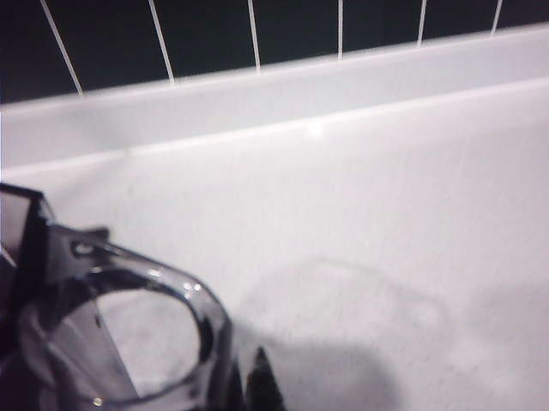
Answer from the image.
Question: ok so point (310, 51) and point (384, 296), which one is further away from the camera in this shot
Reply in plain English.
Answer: In terms of distance to the camera, between point (310, 51) and point (384, 296) the larger belongs to point (310, 51).

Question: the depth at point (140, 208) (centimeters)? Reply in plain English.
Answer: The photo places point (140, 208) at a depth of 29.2 centimeters.

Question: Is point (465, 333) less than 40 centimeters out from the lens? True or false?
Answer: True.

